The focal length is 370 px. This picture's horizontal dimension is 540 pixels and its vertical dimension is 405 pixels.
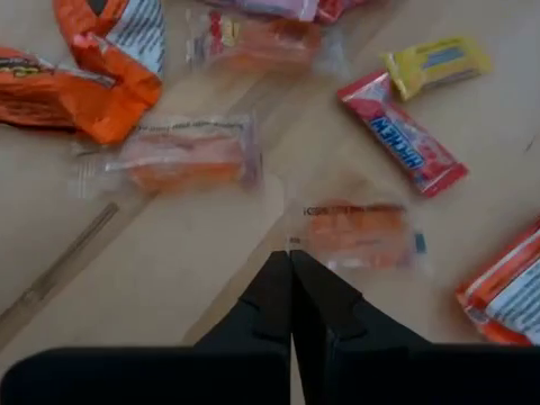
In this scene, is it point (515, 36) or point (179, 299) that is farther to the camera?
point (515, 36)

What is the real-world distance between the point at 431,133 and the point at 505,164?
0.126 ft

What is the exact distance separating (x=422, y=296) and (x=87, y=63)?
0.163 m

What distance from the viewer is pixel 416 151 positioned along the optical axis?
0.159 metres

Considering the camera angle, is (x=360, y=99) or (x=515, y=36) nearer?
(x=360, y=99)

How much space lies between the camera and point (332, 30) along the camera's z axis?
17.2cm

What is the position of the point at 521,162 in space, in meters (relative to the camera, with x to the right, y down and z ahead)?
(0.119, -0.019, 0.178)

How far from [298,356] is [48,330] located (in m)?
0.088

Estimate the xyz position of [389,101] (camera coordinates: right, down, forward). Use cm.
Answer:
(5.4, -4.6, 16.8)

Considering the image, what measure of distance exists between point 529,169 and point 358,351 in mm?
169

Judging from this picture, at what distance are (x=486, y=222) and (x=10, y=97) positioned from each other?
198 mm

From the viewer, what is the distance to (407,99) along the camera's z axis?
0.562ft

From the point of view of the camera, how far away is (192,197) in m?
0.142

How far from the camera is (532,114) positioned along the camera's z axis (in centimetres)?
18.8

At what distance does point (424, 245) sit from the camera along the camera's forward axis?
155mm

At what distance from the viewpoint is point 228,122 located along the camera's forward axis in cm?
15.4

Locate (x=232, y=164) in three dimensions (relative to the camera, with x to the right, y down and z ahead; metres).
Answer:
(-0.015, -0.015, 0.146)

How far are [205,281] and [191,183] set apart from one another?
0.127 ft

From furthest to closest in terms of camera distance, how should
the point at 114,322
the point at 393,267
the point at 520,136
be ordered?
the point at 520,136 > the point at 393,267 > the point at 114,322

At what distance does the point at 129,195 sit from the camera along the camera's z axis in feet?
0.452

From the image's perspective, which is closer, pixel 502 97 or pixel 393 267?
pixel 393 267

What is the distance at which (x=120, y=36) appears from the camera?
14.2 centimetres

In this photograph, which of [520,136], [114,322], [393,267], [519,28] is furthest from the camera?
[519,28]
